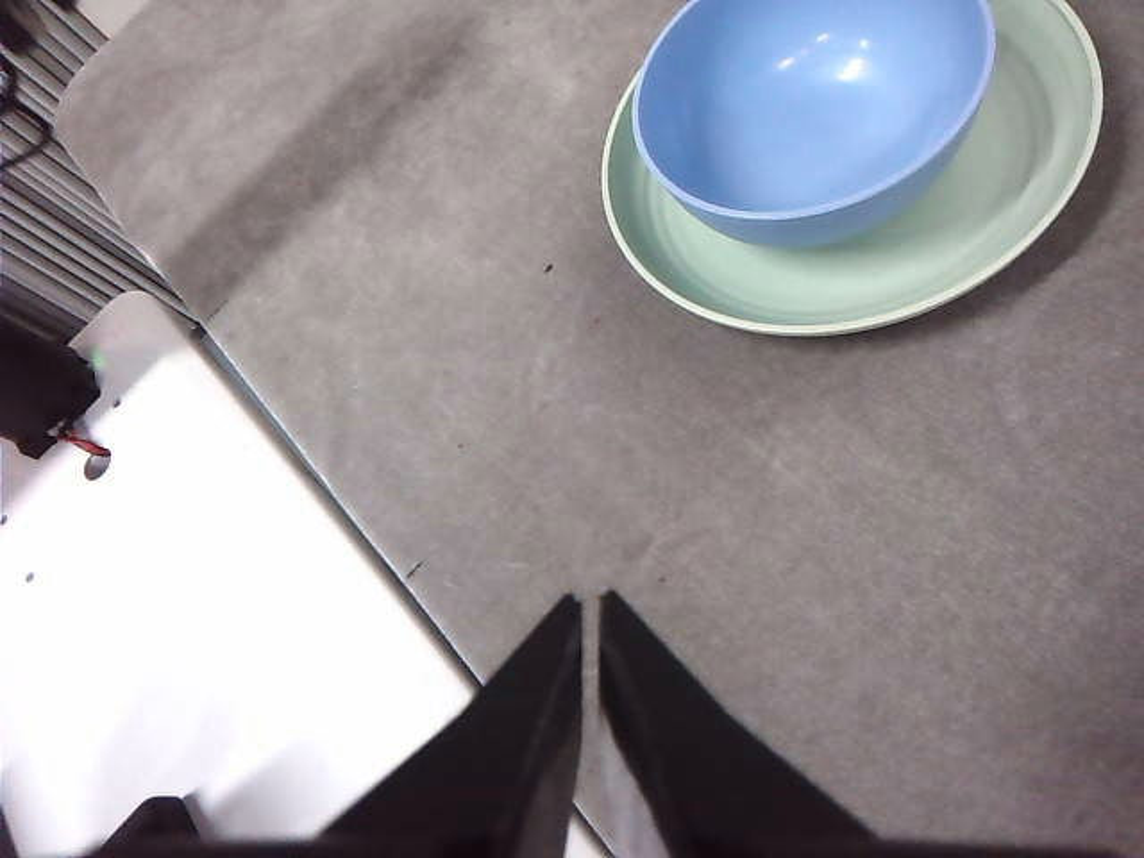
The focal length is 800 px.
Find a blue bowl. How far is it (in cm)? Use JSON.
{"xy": [796, 120], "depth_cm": 36.6}
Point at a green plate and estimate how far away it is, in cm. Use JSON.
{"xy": [1019, 168], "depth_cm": 31.8}
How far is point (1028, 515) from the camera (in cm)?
27.7
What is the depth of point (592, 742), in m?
0.30
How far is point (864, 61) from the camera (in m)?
0.35
